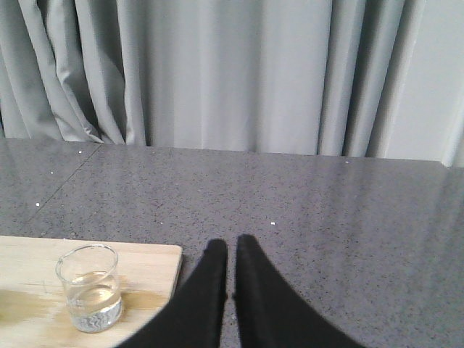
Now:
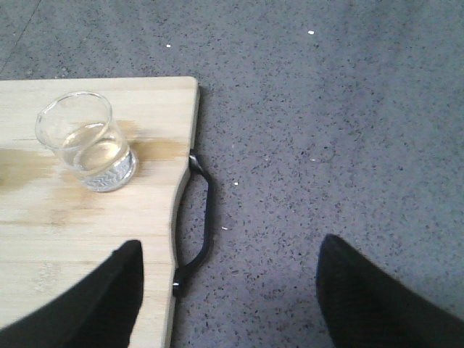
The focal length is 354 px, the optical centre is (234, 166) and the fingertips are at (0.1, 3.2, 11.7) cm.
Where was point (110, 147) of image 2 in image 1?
[104, 293]
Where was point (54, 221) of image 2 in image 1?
out of view
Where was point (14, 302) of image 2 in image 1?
out of view
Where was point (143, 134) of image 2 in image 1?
[132, 287]
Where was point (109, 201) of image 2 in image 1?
[92, 341]
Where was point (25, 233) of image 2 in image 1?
out of view
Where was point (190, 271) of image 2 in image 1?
out of view
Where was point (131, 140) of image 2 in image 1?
[121, 290]
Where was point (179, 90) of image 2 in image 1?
[167, 254]
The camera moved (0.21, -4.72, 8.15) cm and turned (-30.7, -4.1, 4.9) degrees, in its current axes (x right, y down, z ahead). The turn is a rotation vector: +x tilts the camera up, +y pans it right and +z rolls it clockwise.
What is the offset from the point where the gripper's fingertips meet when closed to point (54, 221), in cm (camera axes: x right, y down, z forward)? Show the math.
In image 1: out of view, so can't triangulate
Depth by eye ≈ 26.1 cm
Right of the camera ≈ -13.1 cm
Down from the camera ≈ 4.0 cm
Offset = (right, down, depth) - fingertips = (-13.1, 4.0, 26.1) - (0.1, 3.2, 11.7) = (-13.2, 0.8, 14.4) cm
If I closed now, would that point be between the fingertips? no
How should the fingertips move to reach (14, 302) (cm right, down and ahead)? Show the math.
In image 1: out of view, so can't triangulate
Depth by eye ≈ 23.1 cm
Right of the camera ≈ -14.2 cm
Down from the camera ≈ 8.8 cm
Offset = (right, down, depth) - fingertips = (-14.2, 8.8, 23.1) - (0.1, 3.2, 11.7) = (-14.3, 5.6, 11.4) cm
If I closed now, would that point be between the fingertips? no
